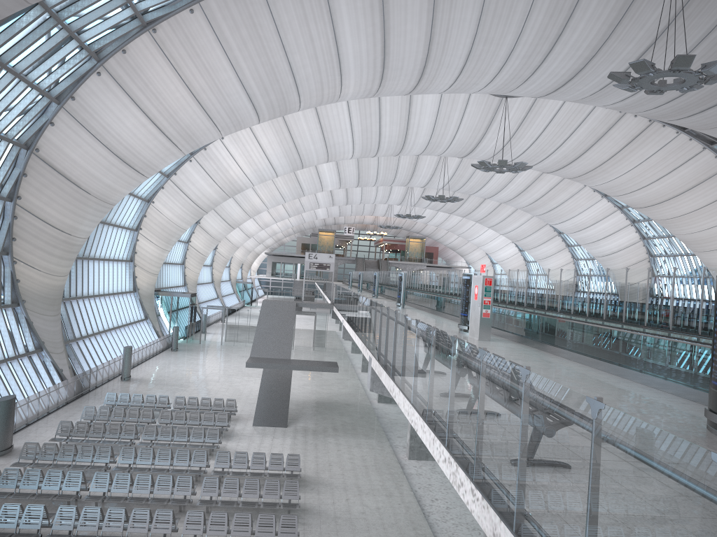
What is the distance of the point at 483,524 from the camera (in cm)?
462

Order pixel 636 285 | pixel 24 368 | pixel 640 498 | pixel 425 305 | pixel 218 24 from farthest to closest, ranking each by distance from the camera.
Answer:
pixel 425 305 > pixel 24 368 > pixel 218 24 > pixel 636 285 > pixel 640 498

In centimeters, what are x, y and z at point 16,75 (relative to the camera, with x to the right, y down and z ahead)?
(-1122, -633, 2036)

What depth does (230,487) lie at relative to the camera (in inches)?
667

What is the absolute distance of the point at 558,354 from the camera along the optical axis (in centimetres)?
1466

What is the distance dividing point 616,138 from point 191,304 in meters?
35.4

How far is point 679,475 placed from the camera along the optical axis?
2297 mm

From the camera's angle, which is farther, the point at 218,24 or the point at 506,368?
the point at 218,24

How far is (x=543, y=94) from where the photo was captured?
33.6 metres

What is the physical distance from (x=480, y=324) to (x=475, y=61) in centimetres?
1618

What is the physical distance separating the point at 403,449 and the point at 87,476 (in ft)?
37.4

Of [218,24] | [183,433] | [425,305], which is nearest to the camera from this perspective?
[183,433]

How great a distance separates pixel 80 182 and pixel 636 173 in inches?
1543

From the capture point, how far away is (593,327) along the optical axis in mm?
13210

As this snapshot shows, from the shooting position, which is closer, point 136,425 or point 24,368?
point 136,425

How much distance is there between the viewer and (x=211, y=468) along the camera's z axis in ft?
65.6

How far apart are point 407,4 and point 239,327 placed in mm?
33007

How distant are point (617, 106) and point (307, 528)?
1140 inches

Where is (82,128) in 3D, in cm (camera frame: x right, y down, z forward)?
(-1116, -569, 2516)

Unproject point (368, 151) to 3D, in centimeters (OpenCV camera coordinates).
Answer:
(79, -912, 4830)

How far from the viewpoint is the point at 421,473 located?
2139 cm

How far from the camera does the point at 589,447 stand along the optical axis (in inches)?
119

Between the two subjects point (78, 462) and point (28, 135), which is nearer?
point (78, 462)
